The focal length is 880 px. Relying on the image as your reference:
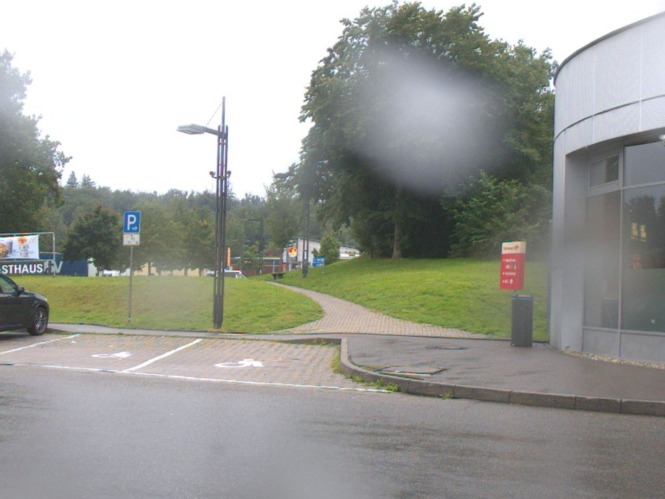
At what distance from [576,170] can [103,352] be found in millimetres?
10045

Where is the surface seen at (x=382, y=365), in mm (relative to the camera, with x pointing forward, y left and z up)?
(14100, -809, -1783)

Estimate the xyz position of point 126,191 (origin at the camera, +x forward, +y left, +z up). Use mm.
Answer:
(24965, 5917, 1586)

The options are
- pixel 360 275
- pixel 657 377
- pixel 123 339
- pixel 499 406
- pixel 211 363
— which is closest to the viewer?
pixel 499 406

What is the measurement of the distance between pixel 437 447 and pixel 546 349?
9.35 m

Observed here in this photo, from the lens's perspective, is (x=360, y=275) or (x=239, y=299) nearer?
(x=239, y=299)

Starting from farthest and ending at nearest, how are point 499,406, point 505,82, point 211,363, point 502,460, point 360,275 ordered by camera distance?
point 505,82
point 360,275
point 211,363
point 499,406
point 502,460

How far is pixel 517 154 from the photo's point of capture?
43529mm

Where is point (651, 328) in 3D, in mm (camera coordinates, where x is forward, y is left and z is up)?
(14868, -5325, -1266)

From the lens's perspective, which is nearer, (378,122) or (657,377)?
(657,377)

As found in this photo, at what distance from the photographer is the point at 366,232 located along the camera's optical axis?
54.5m

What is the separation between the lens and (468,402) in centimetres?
1064

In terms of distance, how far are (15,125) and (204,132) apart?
123ft

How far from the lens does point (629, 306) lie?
15671 mm

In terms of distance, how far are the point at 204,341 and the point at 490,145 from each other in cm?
3225

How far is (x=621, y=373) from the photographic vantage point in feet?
41.9

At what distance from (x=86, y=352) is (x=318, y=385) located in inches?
281

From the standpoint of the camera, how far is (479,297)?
28964 millimetres

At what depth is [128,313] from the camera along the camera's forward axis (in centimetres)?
2752

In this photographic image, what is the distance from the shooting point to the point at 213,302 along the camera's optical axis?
27.0 m

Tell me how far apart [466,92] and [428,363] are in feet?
97.2

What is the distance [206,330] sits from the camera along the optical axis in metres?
22.9

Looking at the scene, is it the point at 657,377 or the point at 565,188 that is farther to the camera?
the point at 565,188
